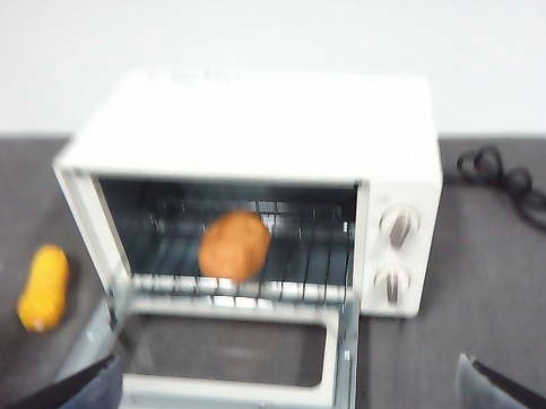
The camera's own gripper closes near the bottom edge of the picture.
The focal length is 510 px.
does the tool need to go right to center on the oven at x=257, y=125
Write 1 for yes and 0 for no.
0

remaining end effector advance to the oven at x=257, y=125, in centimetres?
43.3

